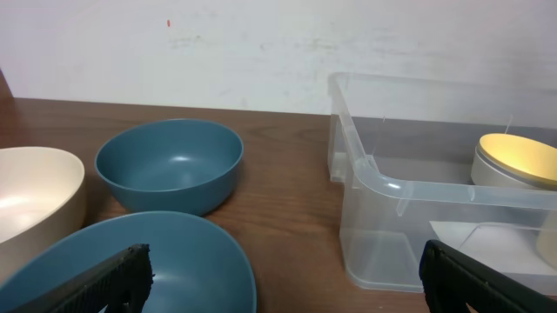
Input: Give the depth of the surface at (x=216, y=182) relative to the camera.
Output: Roughly 301 millimeters.
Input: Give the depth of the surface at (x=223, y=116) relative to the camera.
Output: Roughly 579 millimeters.
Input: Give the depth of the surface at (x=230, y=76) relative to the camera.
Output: Roughly 577 millimeters.
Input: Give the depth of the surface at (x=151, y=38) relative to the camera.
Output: Roughly 538 millimeters.
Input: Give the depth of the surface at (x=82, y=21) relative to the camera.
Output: Roughly 523 millimeters.
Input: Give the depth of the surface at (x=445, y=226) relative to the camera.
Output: Roughly 210 millimeters.
